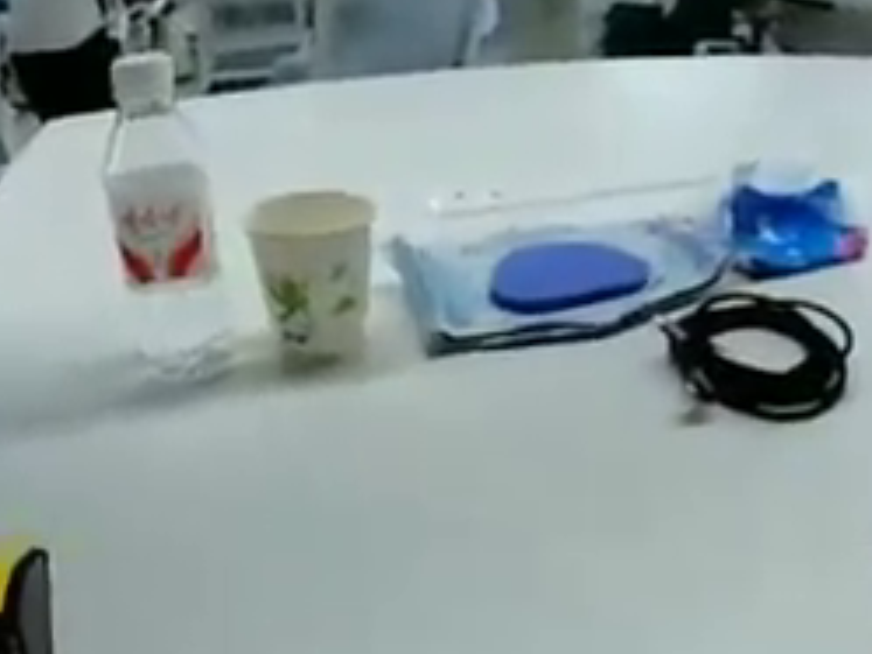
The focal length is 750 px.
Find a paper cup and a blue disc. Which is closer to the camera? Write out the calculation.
Paper cup: pixel (313, 271), depth ≈ 39.0 cm
Blue disc: pixel (562, 274), depth ≈ 48.1 cm
Depths: 39.0 < 48.1
Answer: paper cup
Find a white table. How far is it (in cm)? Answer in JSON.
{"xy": [513, 571], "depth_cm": 26.9}
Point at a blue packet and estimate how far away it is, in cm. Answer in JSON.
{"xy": [786, 222], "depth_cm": 53.5}
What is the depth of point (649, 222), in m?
0.546
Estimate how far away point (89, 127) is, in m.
0.958
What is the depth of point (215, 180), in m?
0.719
